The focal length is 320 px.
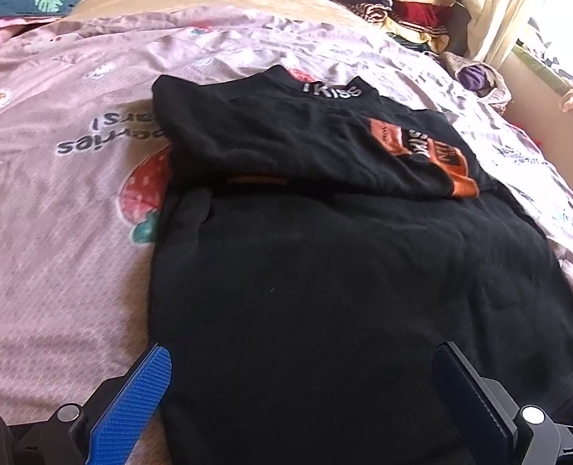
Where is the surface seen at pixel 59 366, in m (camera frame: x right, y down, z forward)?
(-0.123, 0.068, 0.130)

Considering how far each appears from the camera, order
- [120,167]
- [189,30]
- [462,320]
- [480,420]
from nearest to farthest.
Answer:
[480,420] → [462,320] → [120,167] → [189,30]

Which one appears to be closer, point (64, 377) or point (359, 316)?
point (64, 377)

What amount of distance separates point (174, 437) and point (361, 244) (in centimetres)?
16.6

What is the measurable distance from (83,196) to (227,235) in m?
0.12

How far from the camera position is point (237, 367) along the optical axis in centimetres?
15.3

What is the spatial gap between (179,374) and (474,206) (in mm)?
328

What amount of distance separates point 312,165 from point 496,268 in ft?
0.62

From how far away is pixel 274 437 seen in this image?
13.7 cm

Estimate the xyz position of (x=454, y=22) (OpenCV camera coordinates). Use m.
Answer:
(1.000, -1.322, 1.472)

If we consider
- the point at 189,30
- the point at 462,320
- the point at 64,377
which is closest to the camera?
the point at 64,377

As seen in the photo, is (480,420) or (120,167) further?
(120,167)

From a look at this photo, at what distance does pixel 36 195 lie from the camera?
0.20 metres

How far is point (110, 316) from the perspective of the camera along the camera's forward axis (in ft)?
0.52

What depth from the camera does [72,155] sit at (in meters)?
0.24

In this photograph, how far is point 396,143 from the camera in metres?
0.34

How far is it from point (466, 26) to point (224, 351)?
2.13 metres

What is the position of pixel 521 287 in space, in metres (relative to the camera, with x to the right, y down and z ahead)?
(0.229, 0.049, 0.250)

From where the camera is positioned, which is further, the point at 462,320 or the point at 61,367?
the point at 462,320

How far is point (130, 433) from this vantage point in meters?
0.07

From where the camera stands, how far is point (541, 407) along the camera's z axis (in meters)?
0.18

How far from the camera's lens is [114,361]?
0.14 meters

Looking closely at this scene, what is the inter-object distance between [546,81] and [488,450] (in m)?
2.04
